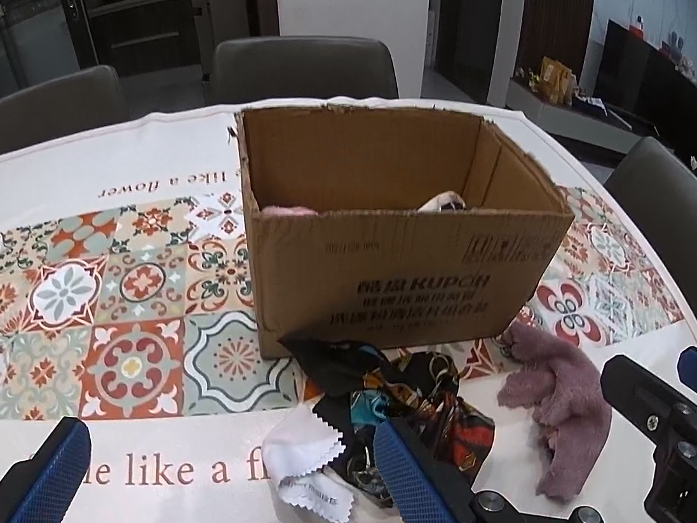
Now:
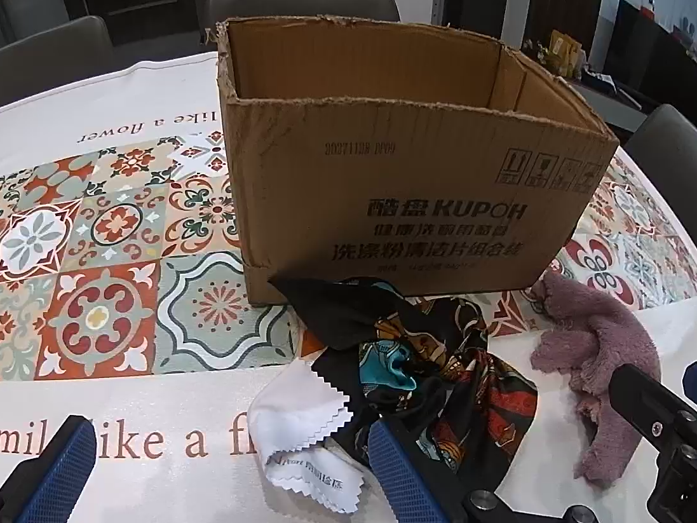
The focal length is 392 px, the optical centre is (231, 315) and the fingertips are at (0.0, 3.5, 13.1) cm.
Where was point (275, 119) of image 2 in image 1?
[288, 228]
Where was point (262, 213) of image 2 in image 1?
[274, 294]
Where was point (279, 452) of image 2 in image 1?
[288, 477]
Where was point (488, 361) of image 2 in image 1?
[454, 403]
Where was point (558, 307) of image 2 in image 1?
[523, 351]
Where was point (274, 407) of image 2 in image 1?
[283, 441]
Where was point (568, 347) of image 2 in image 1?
[530, 386]
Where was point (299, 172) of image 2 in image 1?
[304, 265]
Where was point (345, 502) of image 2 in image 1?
[340, 515]
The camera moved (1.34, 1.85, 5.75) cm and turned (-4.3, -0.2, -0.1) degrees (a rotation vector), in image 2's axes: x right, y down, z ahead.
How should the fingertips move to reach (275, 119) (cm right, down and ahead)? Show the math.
In image 1: (288, 228)
Lens distortion: too large to triangulate
Depth by eye ≈ 14.6 cm
Right of the camera ≈ 1.8 cm
Down from the camera ≈ -8.1 cm
From the fingertips = (right, down, depth) - fingertips = (1.8, -8.1, 14.6) - (0.0, 3.5, 13.1) = (1.8, -11.6, 1.5) cm
Between the fingers? no
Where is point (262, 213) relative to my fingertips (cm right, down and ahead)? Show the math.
In image 1: (274, 294)
Lens distortion: small
Without the rotation = (274, 294) rotated by (4.3, 0.2, 0.1) degrees = (276, 264)
Shift in y = 264 - 213 = 51 px
Pixels from centre = 264 - 315 = -51 px
Depth = (focal length × move down - pixels from centre × move ahead) / shift = (392 × 1.85 - (-51) × 5.75) / 51 = (725.2 - (-293.25)) / 51 = 1018.45 / 51 = 20.0 cm
Right of the camera = (x - centre x) × depth / focal length = (262 - 231) × 20.0 / 392 = 1.6 cm
Down from the camera = (y - centre y) × depth / focal length = (213 - 315) × 20.0 / 392 = -5.2 cm
From the fingertips = (right, down, depth) - fingertips = (1.6, -5.2, 20.0) - (0.0, 3.5, 13.1) = (1.6, -8.7, 6.9) cm
Between the fingers? no
